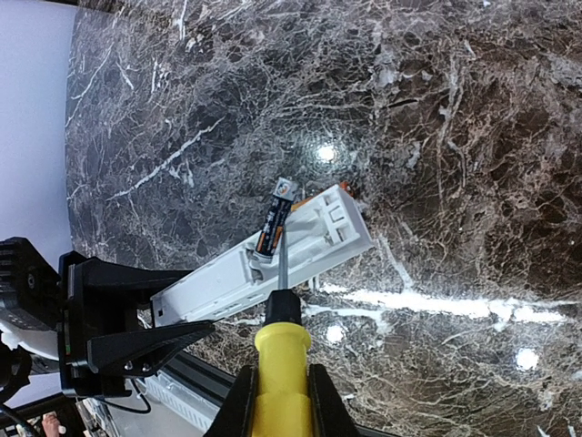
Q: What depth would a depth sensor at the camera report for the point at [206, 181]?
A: Roughly 0.268 meters.
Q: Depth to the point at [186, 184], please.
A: Roughly 0.285 meters.
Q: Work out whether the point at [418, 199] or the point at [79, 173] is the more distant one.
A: The point at [79, 173].
